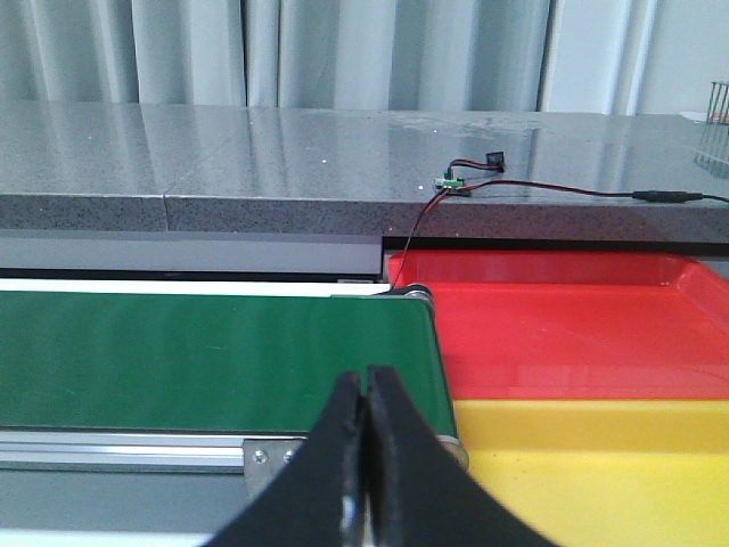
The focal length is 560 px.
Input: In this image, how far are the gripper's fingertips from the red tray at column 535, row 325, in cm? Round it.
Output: 44 cm
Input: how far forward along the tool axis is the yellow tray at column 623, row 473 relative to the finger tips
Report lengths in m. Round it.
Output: 0.19 m
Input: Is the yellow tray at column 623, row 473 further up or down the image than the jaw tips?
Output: down
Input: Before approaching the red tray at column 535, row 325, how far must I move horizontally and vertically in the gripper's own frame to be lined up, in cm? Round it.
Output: right 16 cm / down 17 cm
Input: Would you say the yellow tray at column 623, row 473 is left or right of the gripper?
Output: right
